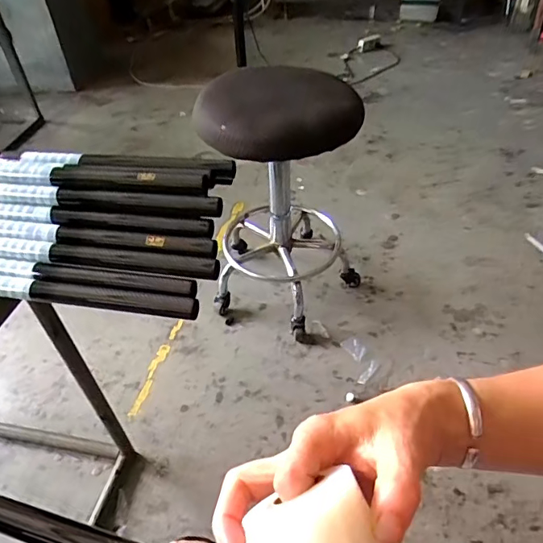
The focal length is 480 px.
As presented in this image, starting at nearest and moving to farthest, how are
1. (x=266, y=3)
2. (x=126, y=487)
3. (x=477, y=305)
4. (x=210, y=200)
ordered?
(x=210, y=200) → (x=126, y=487) → (x=477, y=305) → (x=266, y=3)

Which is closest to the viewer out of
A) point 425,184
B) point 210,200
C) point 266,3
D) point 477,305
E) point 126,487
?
point 210,200

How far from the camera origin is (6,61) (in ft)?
5.783

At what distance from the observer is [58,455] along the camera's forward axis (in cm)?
92.6

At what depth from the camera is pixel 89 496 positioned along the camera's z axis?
888 mm

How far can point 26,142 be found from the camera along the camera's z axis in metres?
1.791

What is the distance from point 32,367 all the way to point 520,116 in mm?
1745

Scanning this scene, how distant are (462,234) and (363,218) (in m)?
0.279

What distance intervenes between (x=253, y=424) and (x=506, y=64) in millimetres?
1776

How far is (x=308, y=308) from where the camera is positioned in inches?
46.05

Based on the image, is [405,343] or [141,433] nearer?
[141,433]

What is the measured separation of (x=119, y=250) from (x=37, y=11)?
1825 mm

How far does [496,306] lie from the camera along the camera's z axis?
114.8cm

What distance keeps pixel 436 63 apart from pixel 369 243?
918 millimetres

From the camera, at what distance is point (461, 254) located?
1284 millimetres

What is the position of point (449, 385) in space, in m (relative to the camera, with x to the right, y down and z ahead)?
(0.121, 0.078, 0.324)

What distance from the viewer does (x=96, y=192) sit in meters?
0.539

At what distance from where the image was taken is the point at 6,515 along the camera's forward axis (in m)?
0.338

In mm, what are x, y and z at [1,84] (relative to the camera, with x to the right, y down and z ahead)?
(-1074, -741, 1895)

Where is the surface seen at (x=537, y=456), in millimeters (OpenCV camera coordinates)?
(181, 126, 325)

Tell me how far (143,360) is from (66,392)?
0.171m

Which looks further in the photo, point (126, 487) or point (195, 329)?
point (195, 329)
